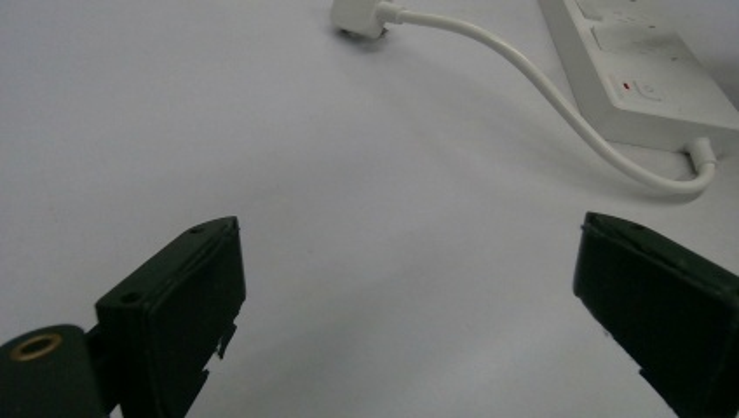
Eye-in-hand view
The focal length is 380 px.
Of the two, the point at (x=89, y=75) and the plug @ (x=361, y=20), the one nearest the camera is the point at (x=89, y=75).
As the crow flies, the point at (x=565, y=366) to the point at (x=461, y=122) is 141 millimetres.
The white power strip @ (x=650, y=79) appears at a camera distance of 242 millimetres.
The range from the camera to the white table @ (x=264, y=131) is 202 millimetres.
The camera is separated from the point at (x=389, y=361) by 142 millimetres.
The distance between the lens and the point at (x=459, y=77) is 256 millimetres.
The straight-line distance between the plug @ (x=361, y=20) and the white table @ (x=264, y=131) is 108 millimetres.
